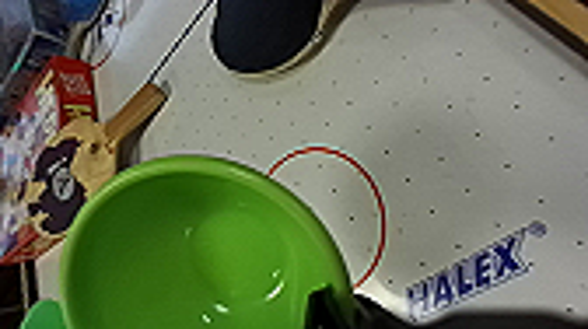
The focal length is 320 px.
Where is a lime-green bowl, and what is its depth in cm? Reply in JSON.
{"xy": [201, 250], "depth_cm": 14.9}
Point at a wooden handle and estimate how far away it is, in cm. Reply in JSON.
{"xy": [145, 103], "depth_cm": 39.6}
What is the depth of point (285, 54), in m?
0.281
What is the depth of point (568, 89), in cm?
17.7
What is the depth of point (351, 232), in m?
0.242
